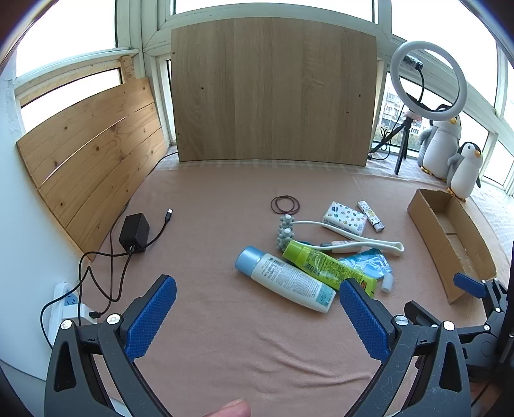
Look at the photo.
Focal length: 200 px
**A vertical partition drawn in the image halfway between the blue cap at <249, 260> and the black charger splits the picture in two. Which part holds the blue cap at <249, 260>: left or right?**
right

**Which way would you flick the blue cap at <249, 260>, right or left from the camera's view, to shrink its gap to the black charger?**
left

